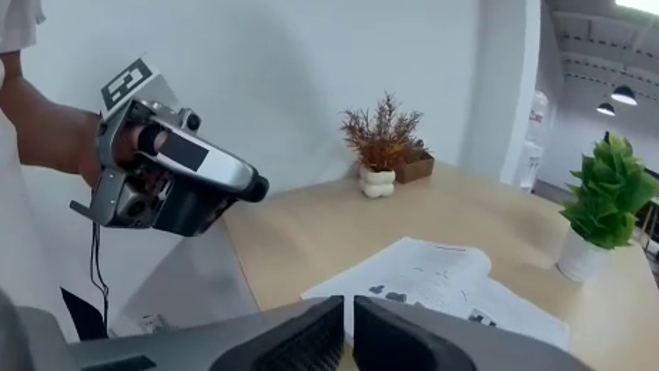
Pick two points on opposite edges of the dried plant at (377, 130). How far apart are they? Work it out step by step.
Real size ≈ 19.9 cm
Endpoints: (346, 110), (409, 150)
Size in pixels = √((409 − 346)² + (150 − 110)²) = 75 px
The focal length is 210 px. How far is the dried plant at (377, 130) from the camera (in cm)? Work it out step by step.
Distance from the camera = focal length × real size ÷ size in pixels = 210 × 19.9 ÷ 75 = 55.7 cm
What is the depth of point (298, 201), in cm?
58.5
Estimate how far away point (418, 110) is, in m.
0.900
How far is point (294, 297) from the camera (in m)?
0.297
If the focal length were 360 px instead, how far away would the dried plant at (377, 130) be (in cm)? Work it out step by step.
Distance from the camera = focal length × real size ÷ size in pixels = 360 × 19.9 ÷ 75 = 95.5 cm
